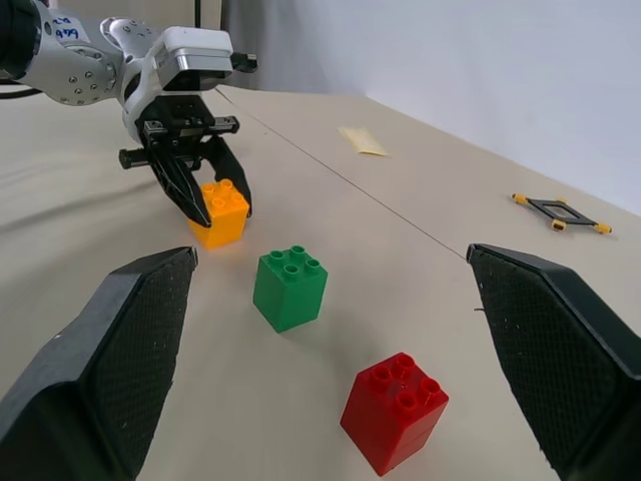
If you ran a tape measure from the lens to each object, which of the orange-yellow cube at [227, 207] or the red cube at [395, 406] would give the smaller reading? the red cube
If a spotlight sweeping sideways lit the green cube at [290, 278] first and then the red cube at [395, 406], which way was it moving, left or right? right
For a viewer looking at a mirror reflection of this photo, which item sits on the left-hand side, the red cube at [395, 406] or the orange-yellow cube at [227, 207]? the red cube
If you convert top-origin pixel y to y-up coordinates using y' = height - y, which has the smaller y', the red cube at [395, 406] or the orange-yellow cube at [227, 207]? the red cube
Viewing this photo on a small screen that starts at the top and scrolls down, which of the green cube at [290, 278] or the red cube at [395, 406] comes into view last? the red cube
